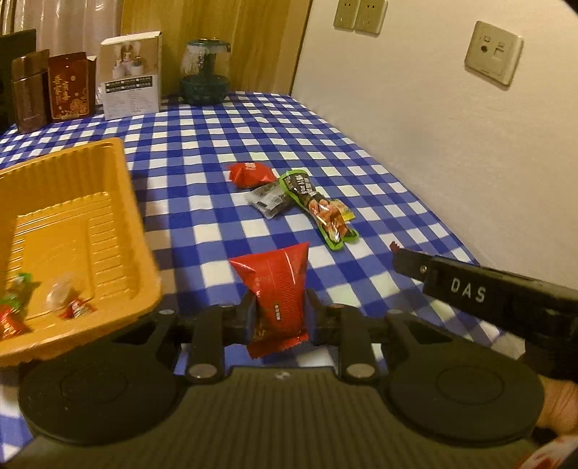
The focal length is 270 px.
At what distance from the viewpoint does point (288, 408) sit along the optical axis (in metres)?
0.048

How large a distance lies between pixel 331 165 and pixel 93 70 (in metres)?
0.583

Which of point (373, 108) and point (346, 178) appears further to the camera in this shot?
point (373, 108)

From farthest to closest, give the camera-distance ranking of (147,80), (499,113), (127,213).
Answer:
(147,80) → (499,113) → (127,213)

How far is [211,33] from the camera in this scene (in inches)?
21.78

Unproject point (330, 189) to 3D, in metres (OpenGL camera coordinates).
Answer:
(0.073, 0.058, -0.398)

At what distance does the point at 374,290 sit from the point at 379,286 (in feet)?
0.034

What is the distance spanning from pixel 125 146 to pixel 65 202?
168 mm

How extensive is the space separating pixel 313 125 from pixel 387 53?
0.245m

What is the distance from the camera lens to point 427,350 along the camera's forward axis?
2.48 inches

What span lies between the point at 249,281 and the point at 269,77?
74.2cm

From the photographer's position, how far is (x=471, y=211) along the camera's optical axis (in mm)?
337

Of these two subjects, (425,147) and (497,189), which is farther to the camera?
(425,147)

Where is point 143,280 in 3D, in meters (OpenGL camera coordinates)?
(-0.087, -0.034, -0.154)

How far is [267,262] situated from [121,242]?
0.562 ft

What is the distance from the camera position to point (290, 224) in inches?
12.59

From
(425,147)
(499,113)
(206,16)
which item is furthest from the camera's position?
(206,16)

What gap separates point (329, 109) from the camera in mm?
625

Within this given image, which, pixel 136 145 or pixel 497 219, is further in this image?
pixel 136 145

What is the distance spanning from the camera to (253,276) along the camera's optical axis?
0.481ft

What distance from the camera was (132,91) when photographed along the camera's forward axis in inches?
18.38

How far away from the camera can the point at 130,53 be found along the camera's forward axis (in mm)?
405

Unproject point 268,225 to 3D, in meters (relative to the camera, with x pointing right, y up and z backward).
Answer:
(-0.015, 0.003, -0.313)
